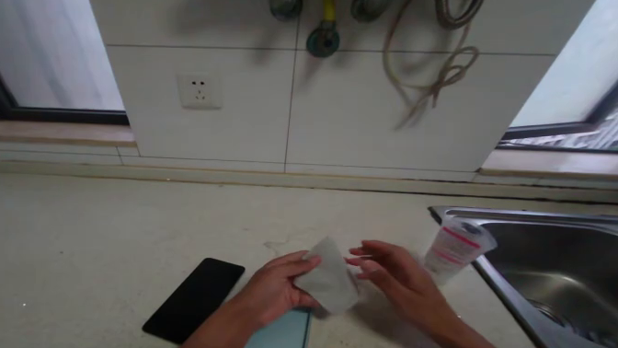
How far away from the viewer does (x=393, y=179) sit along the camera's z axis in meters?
0.736

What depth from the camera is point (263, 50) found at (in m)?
0.565

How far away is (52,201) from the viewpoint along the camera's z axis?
23.06 inches

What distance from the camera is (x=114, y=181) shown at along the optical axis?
70.7cm

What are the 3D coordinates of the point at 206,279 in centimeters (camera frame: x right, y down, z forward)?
(-15.4, 21.1, 38.8)

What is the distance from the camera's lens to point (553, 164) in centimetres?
84.8

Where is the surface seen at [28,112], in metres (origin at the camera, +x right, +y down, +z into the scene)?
(-0.864, -0.251, 0.798)

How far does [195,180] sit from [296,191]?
0.269 m

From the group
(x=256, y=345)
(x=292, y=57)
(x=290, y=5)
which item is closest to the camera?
(x=256, y=345)

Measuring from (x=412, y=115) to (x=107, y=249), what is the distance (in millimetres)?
685

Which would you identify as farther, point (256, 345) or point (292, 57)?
point (292, 57)

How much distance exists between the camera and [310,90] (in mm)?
620

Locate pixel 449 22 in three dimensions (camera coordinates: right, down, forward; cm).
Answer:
(19.7, -28.6, 50.3)

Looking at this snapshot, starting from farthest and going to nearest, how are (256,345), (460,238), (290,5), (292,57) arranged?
1. (292,57)
2. (290,5)
3. (460,238)
4. (256,345)

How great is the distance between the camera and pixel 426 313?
290 mm

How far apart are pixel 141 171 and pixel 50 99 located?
55.6cm

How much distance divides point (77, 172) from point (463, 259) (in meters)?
0.900

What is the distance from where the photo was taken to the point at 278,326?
0.327 meters

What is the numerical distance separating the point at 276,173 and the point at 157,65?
384mm

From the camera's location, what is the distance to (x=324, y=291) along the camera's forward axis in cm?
33.5

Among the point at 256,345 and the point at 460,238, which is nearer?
the point at 256,345

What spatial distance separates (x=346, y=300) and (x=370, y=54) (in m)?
0.548
